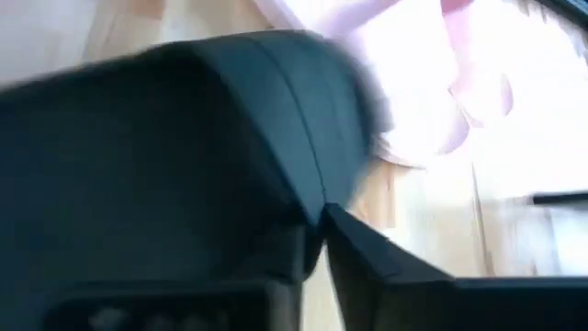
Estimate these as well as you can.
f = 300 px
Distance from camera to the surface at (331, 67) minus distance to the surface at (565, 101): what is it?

approximately -24.7 cm

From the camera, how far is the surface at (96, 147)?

approximately 12.2 cm

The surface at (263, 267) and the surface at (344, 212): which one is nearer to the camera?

the surface at (263, 267)

